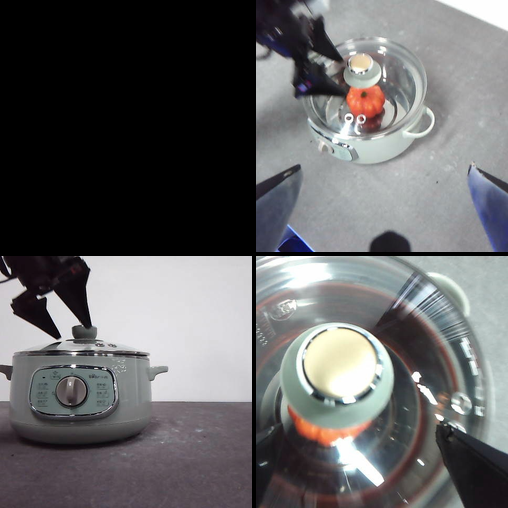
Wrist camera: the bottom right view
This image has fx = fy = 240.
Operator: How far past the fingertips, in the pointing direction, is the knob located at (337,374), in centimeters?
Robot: Something like 1.0 cm.
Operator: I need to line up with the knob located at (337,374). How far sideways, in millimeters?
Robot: About 13 mm left, I think.
